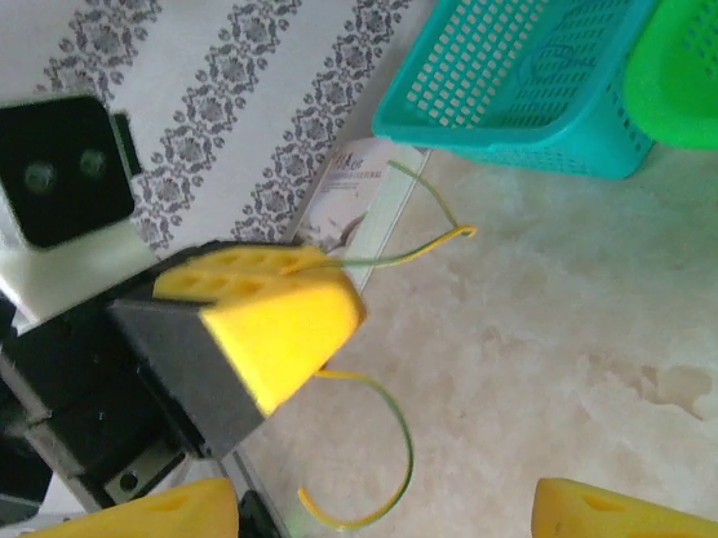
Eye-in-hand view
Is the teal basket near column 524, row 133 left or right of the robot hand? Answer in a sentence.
To grasp the teal basket near column 524, row 133, the jaws have to slide right.

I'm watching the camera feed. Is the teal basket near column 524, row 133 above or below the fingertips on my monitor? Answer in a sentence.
The teal basket near column 524, row 133 appears above the fingertips in the image.

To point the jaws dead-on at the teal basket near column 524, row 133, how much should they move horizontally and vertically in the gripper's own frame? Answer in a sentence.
The alignment correction needed for the teal basket near column 524, row 133 in the gripper's frame is 3.4 in right and 1.4 in up.

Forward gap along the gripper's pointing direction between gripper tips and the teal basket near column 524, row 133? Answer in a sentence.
The fingertips would come level with the teal basket near column 524, row 133 after a forward move of 10.1 in.

